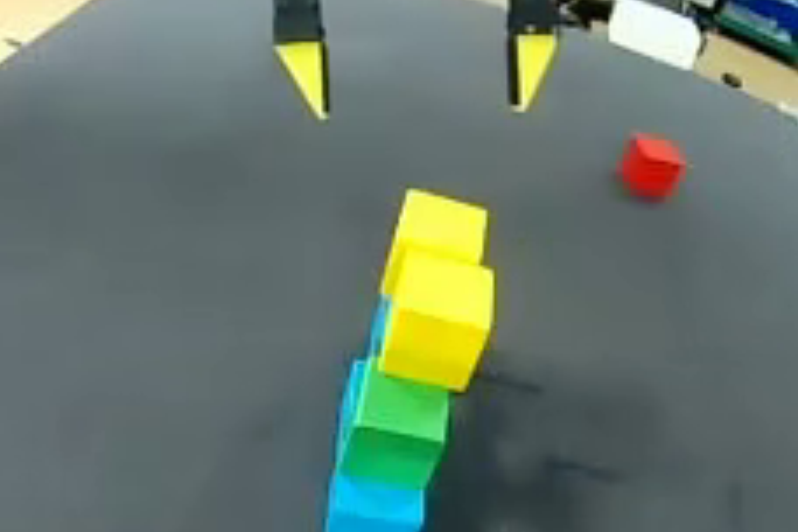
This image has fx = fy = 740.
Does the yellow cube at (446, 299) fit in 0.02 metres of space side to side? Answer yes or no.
No.

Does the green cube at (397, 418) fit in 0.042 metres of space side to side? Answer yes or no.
Yes.

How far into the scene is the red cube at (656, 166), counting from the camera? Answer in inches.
18.3 inches.

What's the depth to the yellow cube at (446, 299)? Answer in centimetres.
23.1 centimetres.

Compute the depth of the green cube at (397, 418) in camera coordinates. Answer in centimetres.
23.3 centimetres.

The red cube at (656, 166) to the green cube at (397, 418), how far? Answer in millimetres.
319 millimetres.

